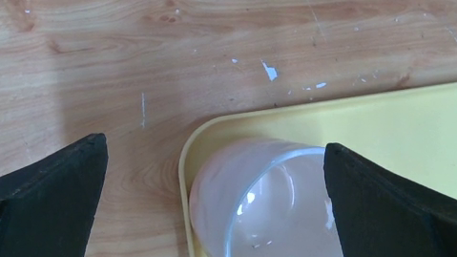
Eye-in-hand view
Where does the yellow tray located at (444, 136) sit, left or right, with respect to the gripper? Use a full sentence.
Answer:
With the gripper as reference, the yellow tray located at (444, 136) sits to the right.
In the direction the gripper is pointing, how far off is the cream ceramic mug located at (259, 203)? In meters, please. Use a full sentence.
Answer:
The along-axis distance from the fingertips to the cream ceramic mug located at (259, 203) works out to 0.031 m.
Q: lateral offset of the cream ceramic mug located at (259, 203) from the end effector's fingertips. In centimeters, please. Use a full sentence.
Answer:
With respect to the gripper tips, the lateral displacement of the cream ceramic mug located at (259, 203) is 3.1 cm right.
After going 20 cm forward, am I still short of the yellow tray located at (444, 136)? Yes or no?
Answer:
no
